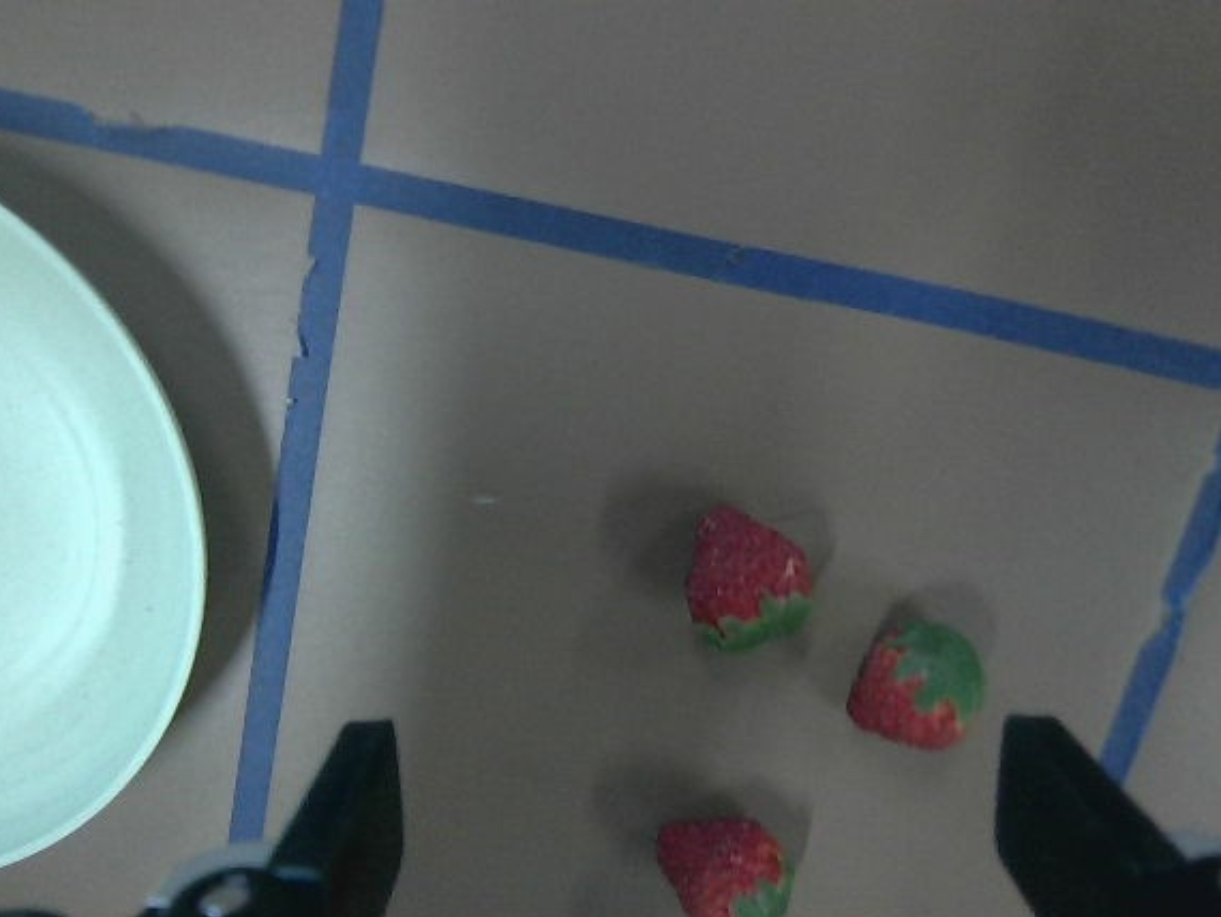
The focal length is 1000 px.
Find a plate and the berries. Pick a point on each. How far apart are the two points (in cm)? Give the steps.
Plate: pixel (28, 536), depth: about 26.6 cm
Berries: pixel (727, 875), depth: about 26.2 cm
Difference across the image: about 20.6 cm
Depth difference = 26.6 - 26.2 = 0.4 cm
Straight-line distance = sqrt(difference across the image^2 + depth difference^2) = sqrt(20.6^2 + 0.4^2) = 20.6 cm
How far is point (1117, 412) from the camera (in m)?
0.258
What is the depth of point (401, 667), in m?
0.278
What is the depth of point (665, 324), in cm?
25.4
